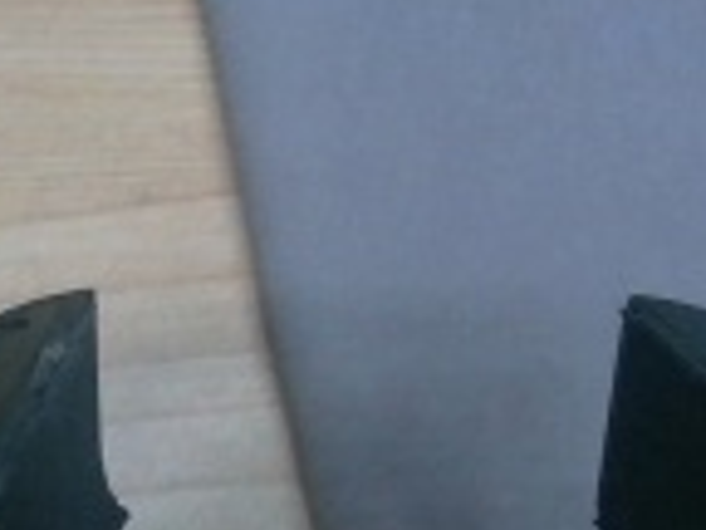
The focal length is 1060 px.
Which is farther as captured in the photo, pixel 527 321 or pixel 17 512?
pixel 527 321

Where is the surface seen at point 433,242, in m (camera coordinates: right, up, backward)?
(0.010, 0.003, -0.144)

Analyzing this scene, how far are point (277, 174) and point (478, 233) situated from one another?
0.093 ft

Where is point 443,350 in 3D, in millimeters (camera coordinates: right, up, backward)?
(11, -11, -135)

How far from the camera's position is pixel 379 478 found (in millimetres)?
124

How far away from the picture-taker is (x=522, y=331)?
139mm

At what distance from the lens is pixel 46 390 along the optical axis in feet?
0.263

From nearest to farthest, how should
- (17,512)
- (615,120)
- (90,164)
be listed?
1. (17,512)
2. (90,164)
3. (615,120)

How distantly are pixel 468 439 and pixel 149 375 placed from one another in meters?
0.039

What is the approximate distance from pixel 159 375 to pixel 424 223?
4.2 centimetres

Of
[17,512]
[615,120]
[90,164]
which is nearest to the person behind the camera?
[17,512]

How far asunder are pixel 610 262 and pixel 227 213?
0.171 ft

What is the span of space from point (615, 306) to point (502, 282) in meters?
0.015

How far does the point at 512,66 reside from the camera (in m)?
0.165

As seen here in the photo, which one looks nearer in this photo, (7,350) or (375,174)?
(7,350)

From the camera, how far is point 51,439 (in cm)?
8.0

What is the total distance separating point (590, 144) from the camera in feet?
0.523

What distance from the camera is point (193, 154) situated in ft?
0.480

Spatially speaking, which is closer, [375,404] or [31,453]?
[31,453]

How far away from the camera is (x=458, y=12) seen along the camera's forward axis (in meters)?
0.170

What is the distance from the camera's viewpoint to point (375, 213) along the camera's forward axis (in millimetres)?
145

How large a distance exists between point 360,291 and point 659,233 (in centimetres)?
4.5

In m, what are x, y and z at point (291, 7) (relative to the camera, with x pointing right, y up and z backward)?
(-0.010, 0.039, -0.163)
